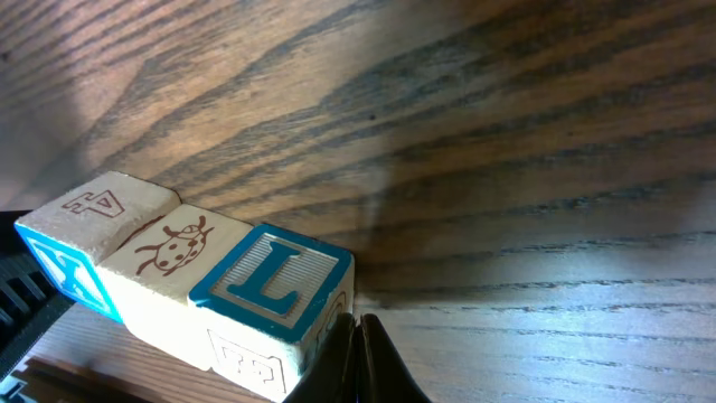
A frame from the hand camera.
The distance between the lens and point (x=191, y=58) is 3.2 inches.
Of point (x=601, y=345) and point (x=118, y=207), the one farther from the camera is point (x=118, y=207).
The estimated distance from point (x=653, y=334) to point (x=601, y=345) is 0.4 inches.
Between point (x=414, y=341) and point (x=191, y=58), the distance is 3.7 inches.
In this image, the depth of point (x=653, y=334) is roughly 2.8 inches.
Between point (x=258, y=111) and point (x=414, y=341), the object deeper in the scene is point (x=414, y=341).
